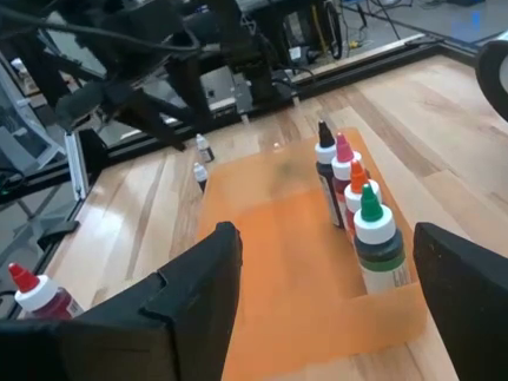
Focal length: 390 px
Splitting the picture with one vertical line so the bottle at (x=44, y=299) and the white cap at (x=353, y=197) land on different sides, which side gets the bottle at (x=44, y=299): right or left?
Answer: left
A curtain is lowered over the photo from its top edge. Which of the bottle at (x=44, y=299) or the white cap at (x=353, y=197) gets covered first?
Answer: the white cap
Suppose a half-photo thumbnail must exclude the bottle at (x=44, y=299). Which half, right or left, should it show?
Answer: right
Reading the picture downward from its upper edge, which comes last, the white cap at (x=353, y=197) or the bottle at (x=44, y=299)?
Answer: the bottle
